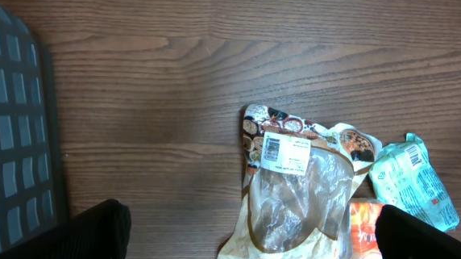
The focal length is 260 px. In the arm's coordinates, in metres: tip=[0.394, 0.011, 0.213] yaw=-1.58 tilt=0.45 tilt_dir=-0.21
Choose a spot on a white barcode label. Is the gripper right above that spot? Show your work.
White barcode label: at (286, 149)
Going straight down, the gripper lands at: (232, 148)
Offset right in the picture ≈ 0.054 m
Offset up in the picture ≈ 0.004 m
Picture right, in the arm's axes = (cos(yaw), sin(yaw)) = (cos(-1.58), sin(-1.58)) = (-0.009, -1.000)
Picture up, in the arm's axes = (-sin(yaw), cos(yaw)) = (1.000, -0.009)
Move = offset right × picture right + offset up × picture up = 0.054 × (-0.009, -1.000) + 0.004 × (1.000, -0.009) = (0.004, -0.054) m
Target = tip + move = (0.394, 0.011) + (0.004, -0.054) = (0.398, -0.043) m
Length of the move = √(0.004² + (-0.054)²) = 0.054 m
Lined up (within 0.02 m)? 0.054 ≥ 0.02, so no
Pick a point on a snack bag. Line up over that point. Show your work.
Snack bag: at (408, 185)
Going straight down, the gripper lands at: (232, 148)
Offset right in the picture ≈ 0.210 m
Offset up in the picture ≈ -0.043 m
Picture right, in the arm's axes = (cos(yaw), sin(yaw)) = (cos(-1.58), sin(-1.58)) = (-0.009, -1.000)
Picture up, in the arm's axes = (-sin(yaw), cos(yaw)) = (1.000, -0.009)
Move = offset right × picture right + offset up × picture up = 0.210 × (-0.009, -1.000) + (-0.043) × (1.000, -0.009) = (-0.045, -0.210) m
Target = tip + move = (0.394, 0.011) + (-0.045, -0.210) = (0.349, -0.199) m
Length of the move = √((-0.045)² + (-0.210)²) = 0.215 m
Lined up to begin with (within 0.02 m)? 0.215 ≥ 0.02, so no
